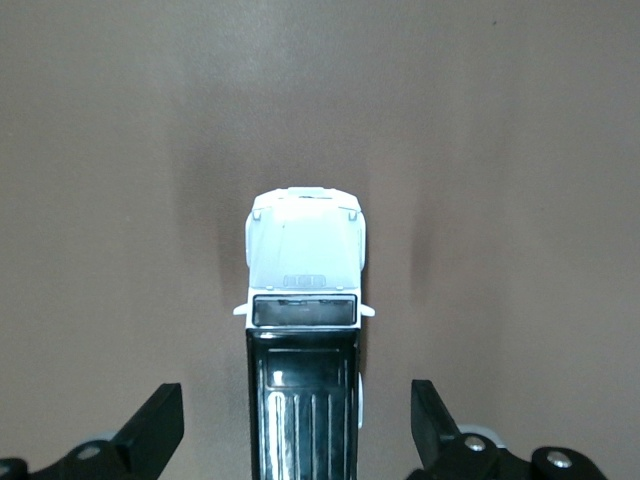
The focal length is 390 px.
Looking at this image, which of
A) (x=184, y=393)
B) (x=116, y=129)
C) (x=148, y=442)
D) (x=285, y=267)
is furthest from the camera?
(x=184, y=393)

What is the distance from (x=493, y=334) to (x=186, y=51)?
201 millimetres

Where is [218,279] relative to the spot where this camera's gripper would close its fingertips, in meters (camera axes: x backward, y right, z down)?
(-0.026, -0.041, -0.045)

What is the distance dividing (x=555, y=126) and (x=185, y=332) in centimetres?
20.5

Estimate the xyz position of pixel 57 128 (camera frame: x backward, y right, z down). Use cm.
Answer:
(-17.6, -12.2, -5.3)

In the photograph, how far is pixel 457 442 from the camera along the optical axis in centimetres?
10.6

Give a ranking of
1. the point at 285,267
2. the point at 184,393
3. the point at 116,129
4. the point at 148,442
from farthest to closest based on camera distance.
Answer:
the point at 184,393, the point at 116,129, the point at 285,267, the point at 148,442

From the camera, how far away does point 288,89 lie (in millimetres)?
175

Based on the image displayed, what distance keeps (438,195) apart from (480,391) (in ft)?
0.350

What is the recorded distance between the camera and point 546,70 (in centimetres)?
17.6

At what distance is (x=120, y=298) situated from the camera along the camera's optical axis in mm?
190

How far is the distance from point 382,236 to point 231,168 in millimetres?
78

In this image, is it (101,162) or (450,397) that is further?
(450,397)

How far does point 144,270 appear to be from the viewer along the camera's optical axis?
188 millimetres

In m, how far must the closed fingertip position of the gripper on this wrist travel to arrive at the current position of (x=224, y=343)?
0.052

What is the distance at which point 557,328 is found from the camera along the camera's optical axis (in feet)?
0.652

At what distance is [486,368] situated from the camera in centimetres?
20.2

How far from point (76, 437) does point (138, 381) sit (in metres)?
0.047

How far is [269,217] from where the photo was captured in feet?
0.508

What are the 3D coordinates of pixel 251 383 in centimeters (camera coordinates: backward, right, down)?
(-14.7, -2.7, 5.3)

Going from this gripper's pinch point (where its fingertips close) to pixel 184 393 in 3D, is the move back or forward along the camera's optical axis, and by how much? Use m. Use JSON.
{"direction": "forward", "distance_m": 0.036}

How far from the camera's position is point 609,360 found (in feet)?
0.665

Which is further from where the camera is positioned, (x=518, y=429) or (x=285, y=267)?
(x=518, y=429)

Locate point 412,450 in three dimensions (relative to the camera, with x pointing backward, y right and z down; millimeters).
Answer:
(-209, 49, 112)

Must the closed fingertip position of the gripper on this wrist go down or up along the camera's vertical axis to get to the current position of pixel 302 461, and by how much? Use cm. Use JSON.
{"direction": "down", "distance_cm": 2.2}

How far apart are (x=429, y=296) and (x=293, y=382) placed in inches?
3.33
